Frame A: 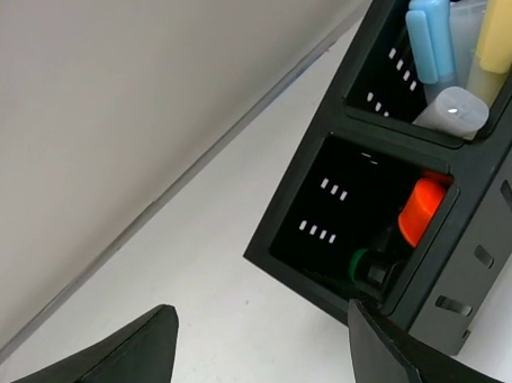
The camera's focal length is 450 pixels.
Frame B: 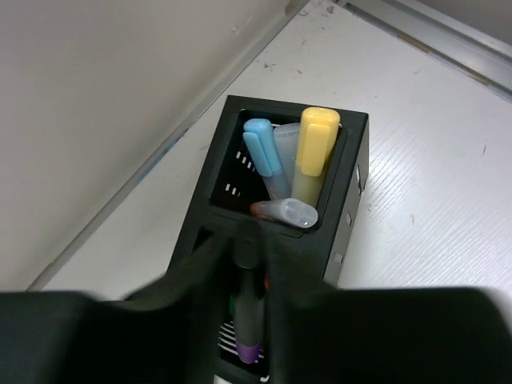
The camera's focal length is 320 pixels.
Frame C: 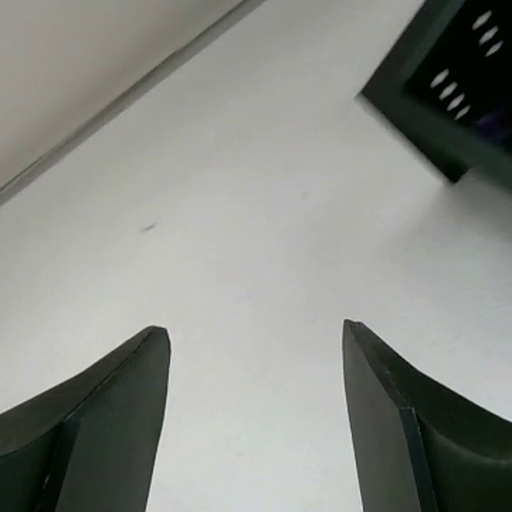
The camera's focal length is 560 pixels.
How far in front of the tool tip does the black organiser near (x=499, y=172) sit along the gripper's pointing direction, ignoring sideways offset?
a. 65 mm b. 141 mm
a.

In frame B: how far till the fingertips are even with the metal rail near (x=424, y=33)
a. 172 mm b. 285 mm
b.

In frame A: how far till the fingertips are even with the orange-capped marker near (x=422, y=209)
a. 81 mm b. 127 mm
a.

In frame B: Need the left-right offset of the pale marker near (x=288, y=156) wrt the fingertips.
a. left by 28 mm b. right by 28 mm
b.

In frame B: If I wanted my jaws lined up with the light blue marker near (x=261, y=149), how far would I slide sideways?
right by 9 mm

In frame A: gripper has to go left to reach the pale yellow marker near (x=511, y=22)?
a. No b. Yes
a.

